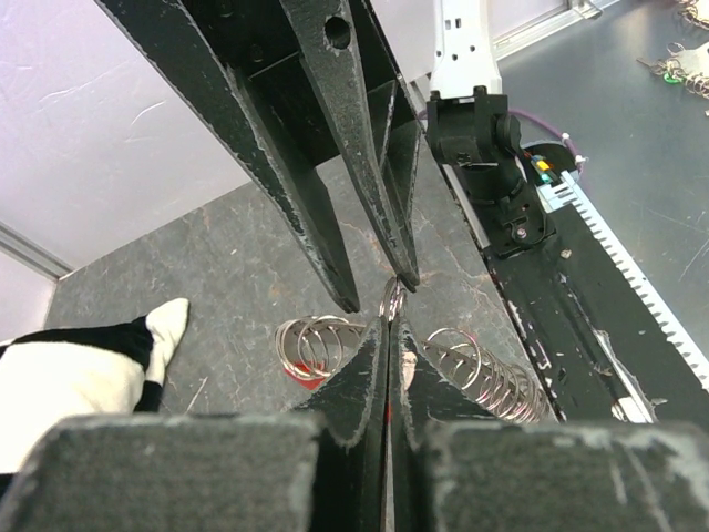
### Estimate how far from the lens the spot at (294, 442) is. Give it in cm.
3.4 centimeters

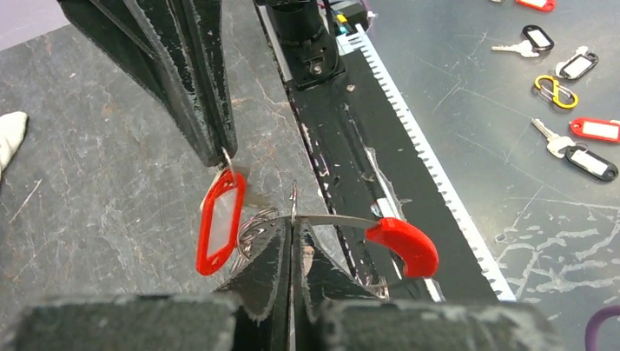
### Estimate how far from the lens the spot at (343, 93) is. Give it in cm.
48.5 centimeters

